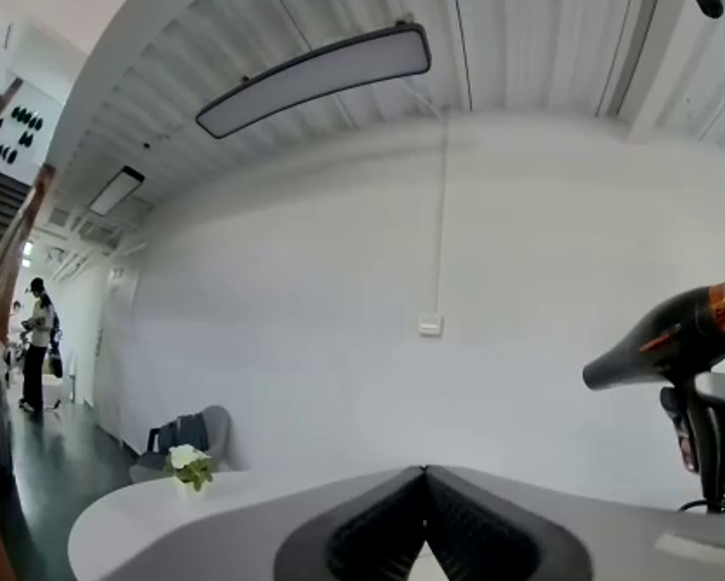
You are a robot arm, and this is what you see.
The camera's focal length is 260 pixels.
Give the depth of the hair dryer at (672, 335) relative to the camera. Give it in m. 0.12m
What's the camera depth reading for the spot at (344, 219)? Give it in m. 1.41m
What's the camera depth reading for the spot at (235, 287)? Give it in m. 1.67m
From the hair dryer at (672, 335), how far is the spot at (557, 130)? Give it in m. 1.46m
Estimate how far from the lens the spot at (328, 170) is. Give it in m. 1.60m
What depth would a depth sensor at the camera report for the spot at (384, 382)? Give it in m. 1.05m
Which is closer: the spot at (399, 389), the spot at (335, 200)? the spot at (399, 389)
